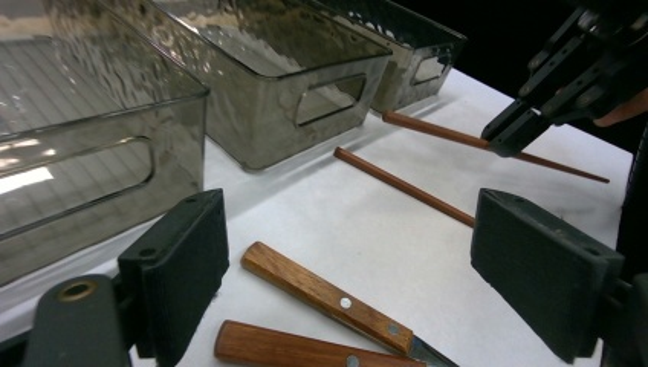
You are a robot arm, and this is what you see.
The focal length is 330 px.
### How far into the scene is point <11, 176>, counting from the camera (centimeters)? Just the number.
12.2

### How far into the scene is point <144, 133>, counting from the camera (centimeters)? Just the number.
15.3

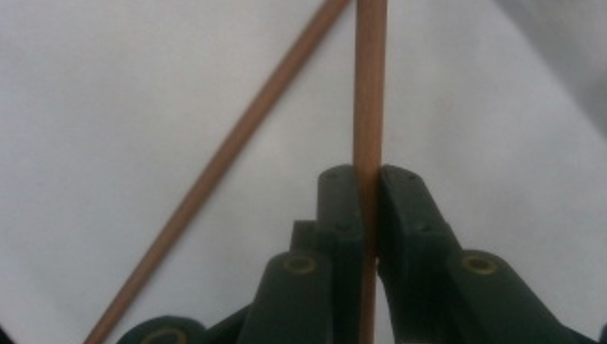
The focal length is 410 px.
### How far into the scene is point <277, 74>, counting from the camera (centimeters)? Just the number.
15.4

### How far into the scene is point <21, 47>, counting from the camera (centimeters)? Just the number.
16.0

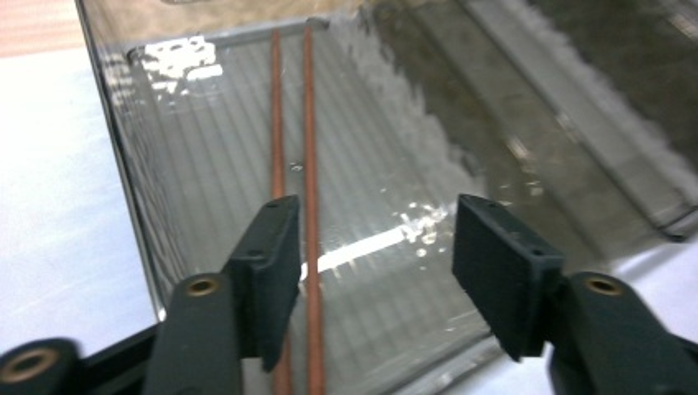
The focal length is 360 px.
### How far into the scene is point <216, 229>, counting from the camera (centimeters)? Just the number.
19.6

### How far into the scene is point <641, 181>, counting from the camera (centimeters)? Just the number.
26.4

